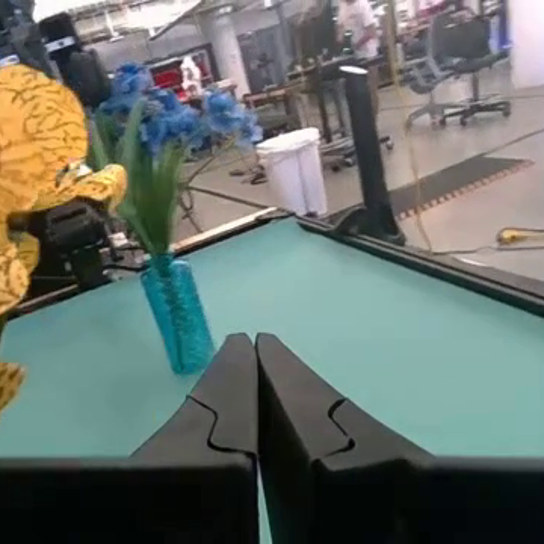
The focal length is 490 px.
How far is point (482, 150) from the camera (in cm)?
368.5
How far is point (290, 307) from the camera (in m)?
0.606
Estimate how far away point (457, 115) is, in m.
4.564
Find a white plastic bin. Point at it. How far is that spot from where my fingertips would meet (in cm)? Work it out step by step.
Where the fingertips would meet: pixel (257, 357), depth ≈ 10.9 cm
White plastic bin: pixel (289, 157), depth ≈ 340.4 cm
Ahead = object depth - fingertip depth = 340.4 - 10.9 = 329.5 cm
Right of the fingertips ≈ 54.0 cm
Down from the fingertips ≈ -82.5 cm
Straight-line distance = sqrt(ahead^2 + right^2 + down^2) = sqrt(329.5^2 + 54.0^2 + (-82.5)^2) = 343.9 cm
